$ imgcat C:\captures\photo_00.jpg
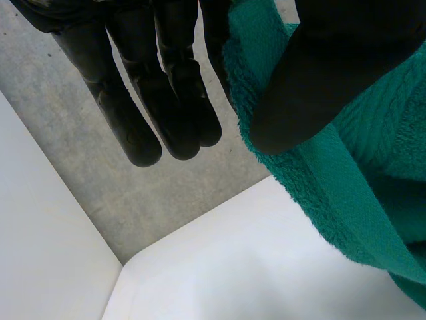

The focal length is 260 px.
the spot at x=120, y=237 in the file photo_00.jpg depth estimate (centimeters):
61.6
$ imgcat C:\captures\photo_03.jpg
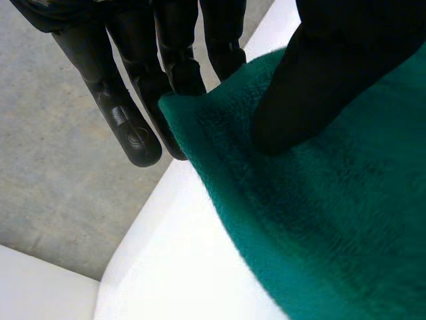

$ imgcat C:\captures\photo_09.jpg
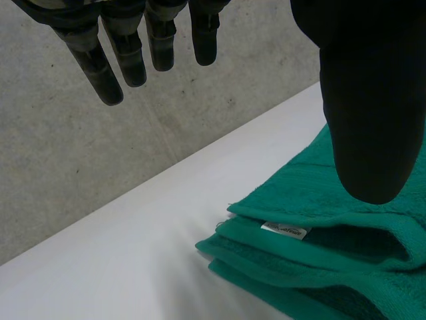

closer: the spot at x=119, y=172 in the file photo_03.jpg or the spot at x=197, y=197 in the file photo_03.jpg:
spot at x=197, y=197 in the file photo_03.jpg
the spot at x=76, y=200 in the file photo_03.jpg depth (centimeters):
49.4
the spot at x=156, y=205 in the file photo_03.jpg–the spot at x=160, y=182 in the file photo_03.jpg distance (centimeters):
7.0
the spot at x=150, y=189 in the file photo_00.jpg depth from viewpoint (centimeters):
60.7
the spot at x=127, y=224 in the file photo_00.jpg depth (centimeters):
61.3
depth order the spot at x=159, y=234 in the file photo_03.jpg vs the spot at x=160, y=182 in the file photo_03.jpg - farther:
spot at x=160, y=182 in the file photo_03.jpg
